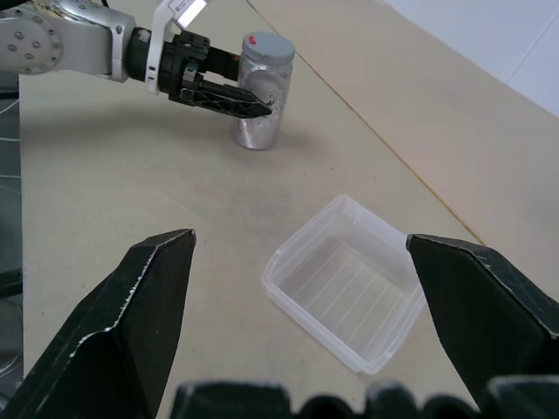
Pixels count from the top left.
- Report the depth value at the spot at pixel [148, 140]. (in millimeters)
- 378 mm
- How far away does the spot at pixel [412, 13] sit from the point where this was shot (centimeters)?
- 74.4 cm
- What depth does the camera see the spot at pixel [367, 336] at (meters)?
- 0.276 m
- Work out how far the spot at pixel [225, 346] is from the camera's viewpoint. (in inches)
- 10.1 in
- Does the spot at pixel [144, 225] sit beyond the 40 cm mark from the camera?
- no
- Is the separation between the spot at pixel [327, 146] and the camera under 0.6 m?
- yes
